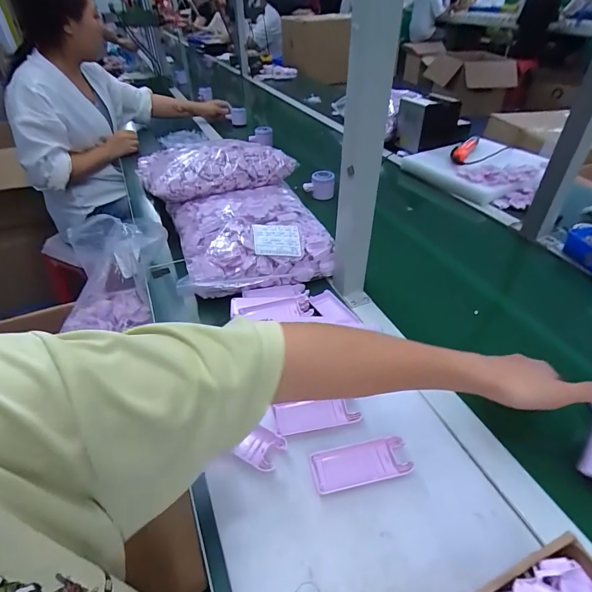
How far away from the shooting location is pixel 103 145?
1.065 meters

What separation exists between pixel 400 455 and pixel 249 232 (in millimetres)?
399

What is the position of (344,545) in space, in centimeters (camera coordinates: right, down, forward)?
(4.5, 23.4, 35.2)

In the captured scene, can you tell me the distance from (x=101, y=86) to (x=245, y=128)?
0.468 m

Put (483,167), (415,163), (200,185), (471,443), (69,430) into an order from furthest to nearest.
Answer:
(415,163) > (483,167) > (200,185) > (471,443) > (69,430)

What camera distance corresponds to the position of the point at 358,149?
0.474 meters

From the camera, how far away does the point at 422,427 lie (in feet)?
1.412

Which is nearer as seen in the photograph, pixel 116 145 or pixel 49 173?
pixel 49 173

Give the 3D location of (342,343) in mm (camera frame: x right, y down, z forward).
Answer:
(40, 42, 328)

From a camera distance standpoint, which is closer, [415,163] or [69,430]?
[69,430]

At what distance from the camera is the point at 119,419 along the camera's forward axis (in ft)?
0.707

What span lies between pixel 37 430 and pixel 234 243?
0.438 meters

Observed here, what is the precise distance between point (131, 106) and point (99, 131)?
0.294m

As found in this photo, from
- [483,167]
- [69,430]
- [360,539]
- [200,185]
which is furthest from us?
[483,167]

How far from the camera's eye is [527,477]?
402mm

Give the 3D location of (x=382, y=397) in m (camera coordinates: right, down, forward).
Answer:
(0.104, 0.122, 0.449)

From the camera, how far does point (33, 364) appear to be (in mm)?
193

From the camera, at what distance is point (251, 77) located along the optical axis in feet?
6.762

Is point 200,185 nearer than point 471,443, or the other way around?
point 471,443

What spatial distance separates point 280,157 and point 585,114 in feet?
1.740

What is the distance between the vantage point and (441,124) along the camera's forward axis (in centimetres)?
106.0

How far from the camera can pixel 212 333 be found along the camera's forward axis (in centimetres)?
27.3

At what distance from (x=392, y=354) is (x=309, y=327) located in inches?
3.07
